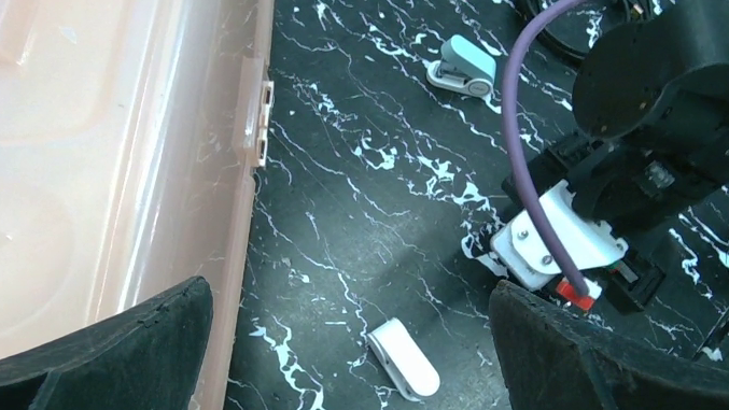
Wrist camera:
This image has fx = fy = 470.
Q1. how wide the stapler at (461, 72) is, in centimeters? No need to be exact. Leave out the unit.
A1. 6

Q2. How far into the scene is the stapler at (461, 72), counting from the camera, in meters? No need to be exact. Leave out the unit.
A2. 0.47

